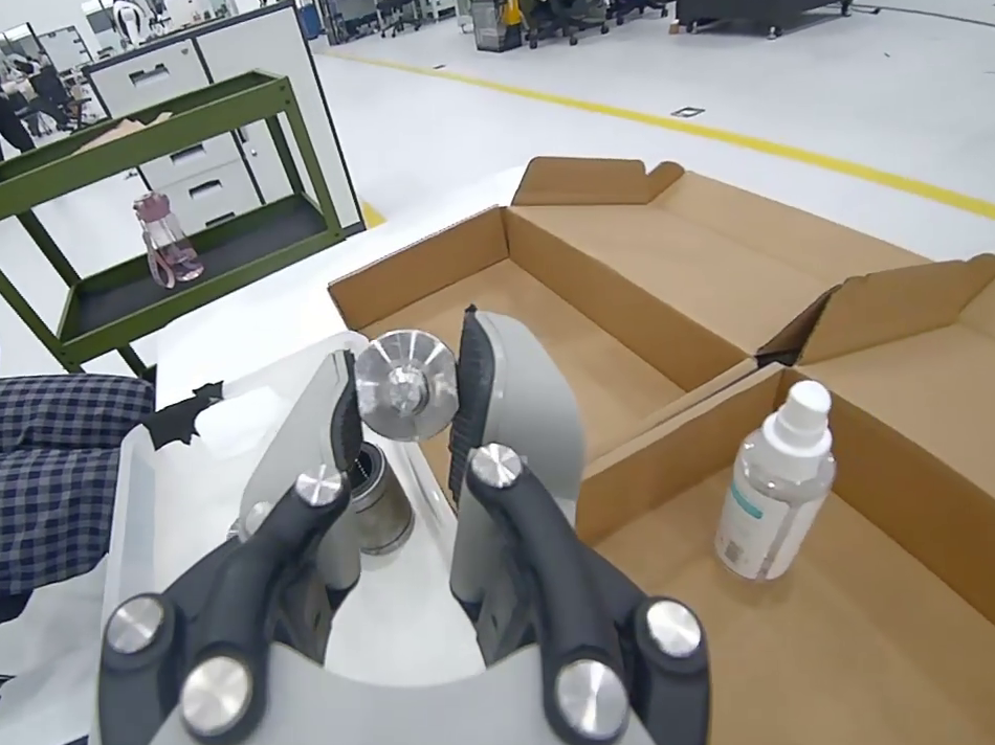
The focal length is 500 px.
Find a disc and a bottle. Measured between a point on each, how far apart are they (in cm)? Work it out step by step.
Disc: at (399, 386), depth ≈ 12.3 cm
Bottle: at (775, 491), depth ≈ 21.6 cm
Difference in the image plane ≈ 17.2 cm
Depth difference = 21.6 − 12.3 = 9.3 cm
Straight-line distance = √(difference in the image plane² + depth difference²) = √(17.2² + 9.3²) = 19.6 cm
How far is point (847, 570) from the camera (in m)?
0.26
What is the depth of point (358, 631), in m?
0.32
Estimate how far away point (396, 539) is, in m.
0.35
